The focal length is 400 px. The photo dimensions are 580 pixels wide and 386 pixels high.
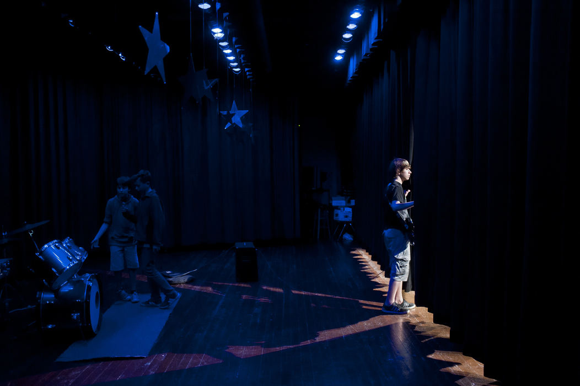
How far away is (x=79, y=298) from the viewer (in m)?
3.52

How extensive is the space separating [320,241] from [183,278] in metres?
4.24

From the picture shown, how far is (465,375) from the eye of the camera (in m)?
2.93

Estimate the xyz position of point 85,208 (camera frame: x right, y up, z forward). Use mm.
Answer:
(-4017, -298, 7789)

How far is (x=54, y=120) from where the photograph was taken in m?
7.40

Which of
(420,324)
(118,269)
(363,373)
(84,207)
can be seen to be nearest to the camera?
(363,373)

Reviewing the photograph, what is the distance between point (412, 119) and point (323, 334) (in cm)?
281

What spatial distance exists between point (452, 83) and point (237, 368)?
3.17 m

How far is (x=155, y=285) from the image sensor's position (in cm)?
471

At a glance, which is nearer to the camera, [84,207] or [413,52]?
[413,52]

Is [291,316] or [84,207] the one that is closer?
[291,316]

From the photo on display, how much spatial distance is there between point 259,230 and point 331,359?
5.99 m

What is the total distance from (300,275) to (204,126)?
4280mm

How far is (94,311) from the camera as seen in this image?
382 cm

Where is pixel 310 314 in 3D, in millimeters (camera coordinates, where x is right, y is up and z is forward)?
(232, -1357, 4441)

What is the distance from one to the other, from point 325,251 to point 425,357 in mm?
5091

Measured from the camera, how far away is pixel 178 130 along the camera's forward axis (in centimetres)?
859

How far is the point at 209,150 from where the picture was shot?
8781 mm

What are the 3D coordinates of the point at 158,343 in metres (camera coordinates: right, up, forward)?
(-1.23, -1.41, 3.71)

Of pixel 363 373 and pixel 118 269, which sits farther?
pixel 118 269

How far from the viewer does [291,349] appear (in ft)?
11.5

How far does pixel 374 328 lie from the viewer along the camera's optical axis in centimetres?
395

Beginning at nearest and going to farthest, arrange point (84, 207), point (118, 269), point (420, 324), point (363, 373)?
point (363, 373) → point (420, 324) → point (118, 269) → point (84, 207)
